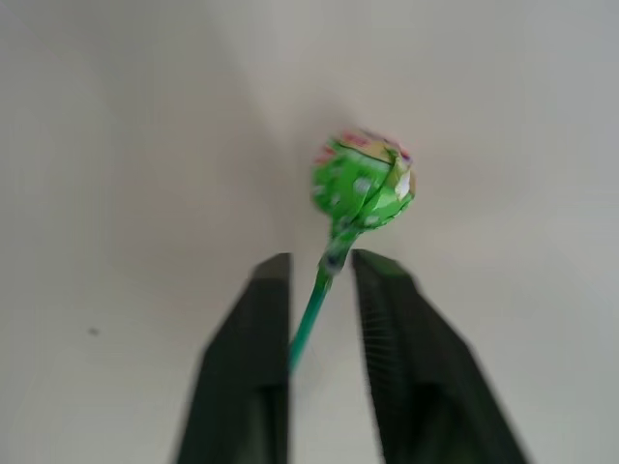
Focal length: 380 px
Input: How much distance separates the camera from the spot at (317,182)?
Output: 0.096 metres
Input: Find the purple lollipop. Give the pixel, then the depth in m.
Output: I'd need a view that shows the purple lollipop, and this one doesn't.
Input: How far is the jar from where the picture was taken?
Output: I can't find the jar in this picture.
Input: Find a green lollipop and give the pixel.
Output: (364,188)
